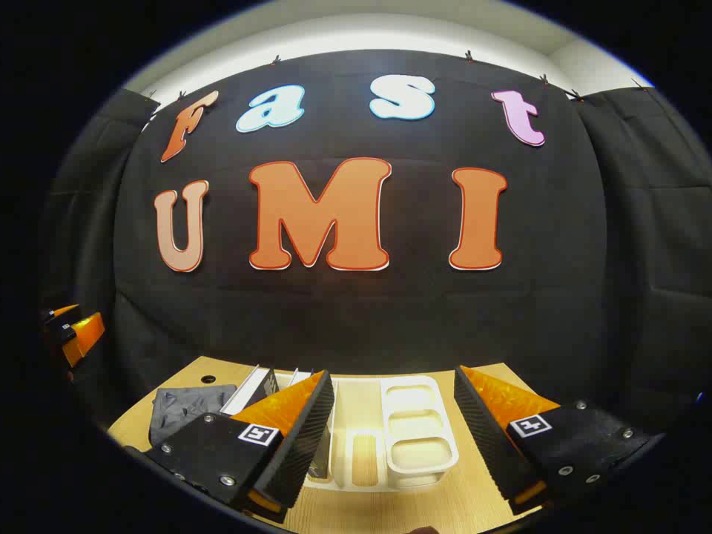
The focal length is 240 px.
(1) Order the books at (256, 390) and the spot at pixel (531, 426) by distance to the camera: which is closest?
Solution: the spot at pixel (531, 426)
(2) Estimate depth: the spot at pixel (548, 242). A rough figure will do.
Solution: about 501 millimetres
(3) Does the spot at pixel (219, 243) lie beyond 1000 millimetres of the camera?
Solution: no
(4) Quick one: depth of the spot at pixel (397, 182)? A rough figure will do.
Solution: about 499 millimetres
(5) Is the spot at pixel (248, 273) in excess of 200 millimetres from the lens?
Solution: yes
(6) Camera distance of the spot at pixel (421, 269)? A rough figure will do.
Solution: about 555 millimetres
